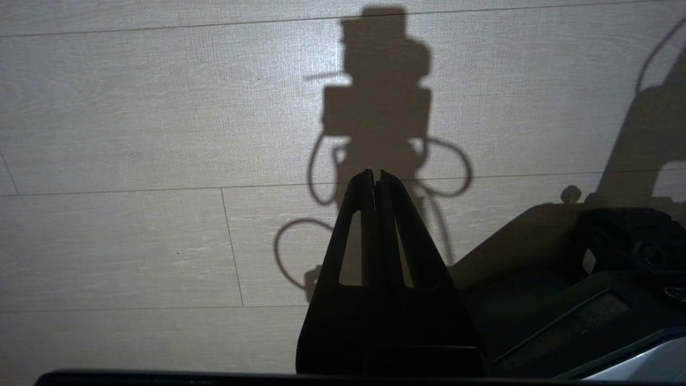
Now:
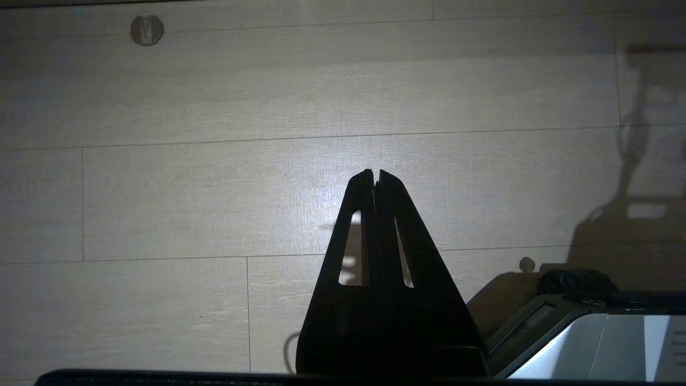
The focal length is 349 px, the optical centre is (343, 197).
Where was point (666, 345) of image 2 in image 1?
out of view
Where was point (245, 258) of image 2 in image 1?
[219, 190]
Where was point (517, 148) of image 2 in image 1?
[598, 34]
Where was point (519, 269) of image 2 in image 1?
[559, 200]
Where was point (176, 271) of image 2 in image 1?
[137, 206]
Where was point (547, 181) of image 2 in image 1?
[627, 85]
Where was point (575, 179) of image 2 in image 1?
[670, 81]
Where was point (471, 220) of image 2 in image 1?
[511, 140]
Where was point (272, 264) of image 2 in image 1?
[253, 196]
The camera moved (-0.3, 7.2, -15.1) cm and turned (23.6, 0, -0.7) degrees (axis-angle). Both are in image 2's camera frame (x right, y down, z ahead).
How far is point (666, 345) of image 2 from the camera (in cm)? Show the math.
Same point in image 1: out of view, so can't triangulate
Depth ≈ 32.8 cm
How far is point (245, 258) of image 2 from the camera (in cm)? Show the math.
Same point in image 1: (219, 190)
Lens distortion: small
Corrected for the turn = (219, 190) rotated by (-23.6, 0, 0.7) degrees = (208, 339)
Parallax in y = 339 − 258 = 81 px
Pixels from centre = 339 − 197 = 142 px
Depth = (focal length × move down − pixels from centre × move ahead) / parallax = (349 × 7.2 − 142 × (-15.1)) / 81 = (2512.8 − (-2144.2)) / 81 = 4657 / 81 = 57.5 cm
